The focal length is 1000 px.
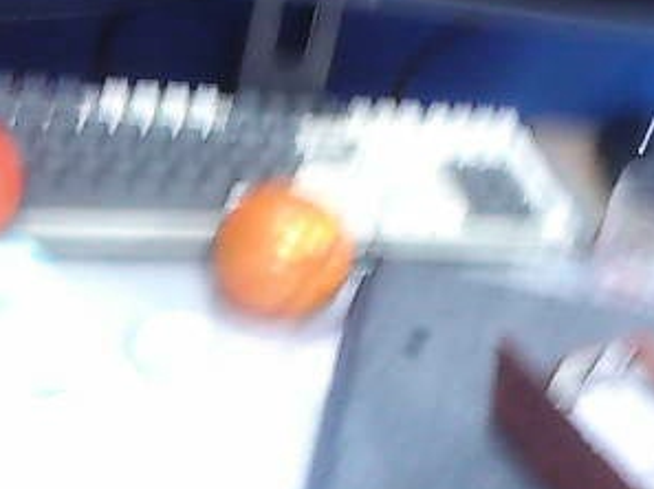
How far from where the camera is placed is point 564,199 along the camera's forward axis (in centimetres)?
73.6

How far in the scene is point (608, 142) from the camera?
0.783 m

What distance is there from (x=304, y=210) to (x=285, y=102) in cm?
17.9

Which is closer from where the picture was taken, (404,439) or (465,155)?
(404,439)

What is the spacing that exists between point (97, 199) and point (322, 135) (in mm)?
168

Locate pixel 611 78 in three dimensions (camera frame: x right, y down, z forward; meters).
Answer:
(0.246, -0.144, 0.841)

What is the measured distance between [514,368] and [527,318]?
0.112 meters

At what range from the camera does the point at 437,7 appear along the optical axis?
0.618 meters

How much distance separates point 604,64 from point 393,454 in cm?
49.2

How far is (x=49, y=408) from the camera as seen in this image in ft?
1.411

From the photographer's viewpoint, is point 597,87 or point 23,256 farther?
point 597,87

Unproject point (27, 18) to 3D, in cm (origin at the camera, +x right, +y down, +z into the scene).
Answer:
(-19.9, -15.3, 69.8)

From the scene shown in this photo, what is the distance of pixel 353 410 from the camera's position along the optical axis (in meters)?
0.479

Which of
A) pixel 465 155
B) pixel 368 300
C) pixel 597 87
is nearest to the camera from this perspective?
pixel 368 300

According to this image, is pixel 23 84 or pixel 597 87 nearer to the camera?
pixel 23 84

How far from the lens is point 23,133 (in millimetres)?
616

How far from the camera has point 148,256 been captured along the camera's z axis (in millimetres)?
600

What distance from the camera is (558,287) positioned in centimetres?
59.3

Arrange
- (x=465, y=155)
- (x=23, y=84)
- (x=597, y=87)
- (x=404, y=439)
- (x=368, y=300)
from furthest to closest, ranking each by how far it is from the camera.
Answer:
(x=597, y=87), (x=465, y=155), (x=23, y=84), (x=368, y=300), (x=404, y=439)

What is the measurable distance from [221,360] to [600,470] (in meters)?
0.212

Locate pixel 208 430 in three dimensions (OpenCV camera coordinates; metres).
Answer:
(-0.054, 0.086, 0.493)

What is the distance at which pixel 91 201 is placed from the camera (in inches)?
23.12

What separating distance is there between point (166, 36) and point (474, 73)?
0.798 ft
